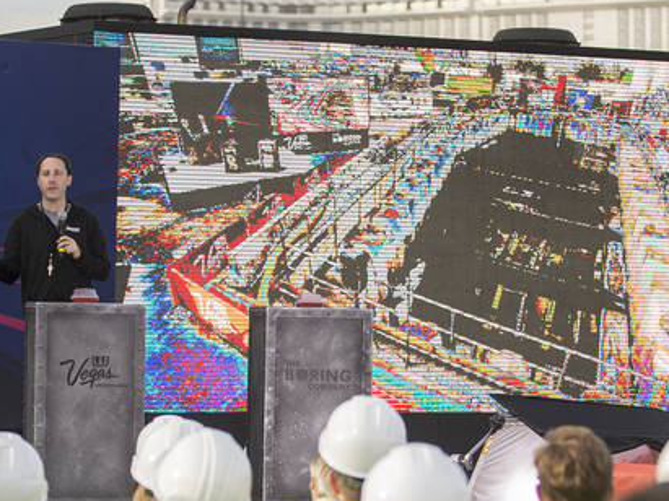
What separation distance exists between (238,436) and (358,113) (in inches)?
113

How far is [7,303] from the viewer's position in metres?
12.8

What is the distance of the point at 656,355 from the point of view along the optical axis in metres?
14.4

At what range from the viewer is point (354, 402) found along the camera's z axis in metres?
6.09

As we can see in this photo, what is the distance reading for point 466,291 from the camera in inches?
555

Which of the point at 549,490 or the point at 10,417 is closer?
the point at 549,490

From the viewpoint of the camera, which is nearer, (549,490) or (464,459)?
(549,490)

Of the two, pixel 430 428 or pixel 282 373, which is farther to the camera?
pixel 430 428

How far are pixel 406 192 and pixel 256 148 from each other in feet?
4.30

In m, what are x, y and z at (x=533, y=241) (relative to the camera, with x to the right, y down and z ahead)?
(1.68, -0.08, 14.25)

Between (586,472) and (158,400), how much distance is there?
9.22 m

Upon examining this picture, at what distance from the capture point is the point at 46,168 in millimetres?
10357

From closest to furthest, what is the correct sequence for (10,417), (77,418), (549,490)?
(549,490) < (77,418) < (10,417)

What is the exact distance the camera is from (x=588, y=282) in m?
14.3

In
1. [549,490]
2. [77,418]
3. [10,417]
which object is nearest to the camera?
[549,490]

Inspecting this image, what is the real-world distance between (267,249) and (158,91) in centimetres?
152

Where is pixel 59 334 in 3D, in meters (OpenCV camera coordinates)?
(-1.59, 0.49, 9.83)

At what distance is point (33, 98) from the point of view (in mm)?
12868

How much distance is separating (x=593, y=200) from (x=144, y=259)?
387 cm

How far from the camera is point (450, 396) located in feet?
45.7

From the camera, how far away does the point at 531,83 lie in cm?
1427

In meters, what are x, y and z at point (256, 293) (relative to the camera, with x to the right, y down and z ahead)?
(-0.63, 0.35, 13.60)

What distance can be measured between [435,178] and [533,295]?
1.29 metres
